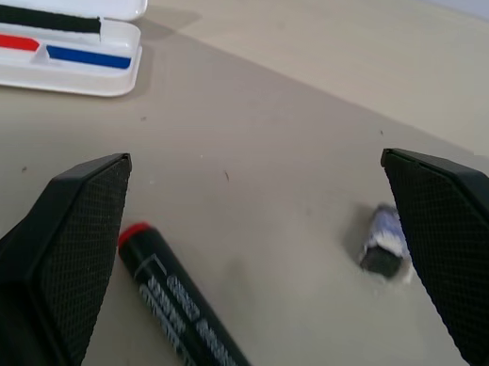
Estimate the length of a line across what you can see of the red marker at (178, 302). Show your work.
Actual span: about 1.8 cm
Opposite edges: (156, 318), (198, 290)
Apparent span = sqrt((198 - 156)^2 + (318 - 290)^2) = 50 px
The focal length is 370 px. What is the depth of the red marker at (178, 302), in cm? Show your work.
Depth = focal length * actual span / apparent span = 370 * 1.8 / 50 = 13.3 cm
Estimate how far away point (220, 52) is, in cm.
32.8
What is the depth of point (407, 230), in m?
0.09
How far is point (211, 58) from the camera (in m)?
0.32
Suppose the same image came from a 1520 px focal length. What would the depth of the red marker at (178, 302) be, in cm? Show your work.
Depth = focal length * actual span / apparent span = 1520 * 1.8 / 50 = 54.7 cm
